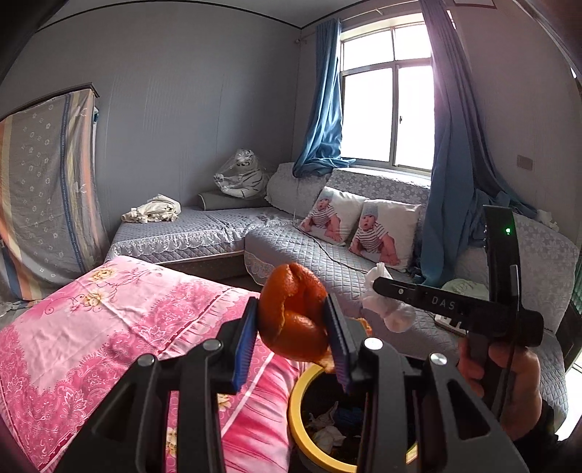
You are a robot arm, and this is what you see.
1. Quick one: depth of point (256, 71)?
1.994 m
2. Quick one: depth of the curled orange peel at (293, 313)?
0.110 m
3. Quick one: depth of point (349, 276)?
0.961 m
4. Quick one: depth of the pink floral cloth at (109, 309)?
0.395 m
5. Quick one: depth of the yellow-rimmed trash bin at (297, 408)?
0.291 m
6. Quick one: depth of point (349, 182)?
1.611 m
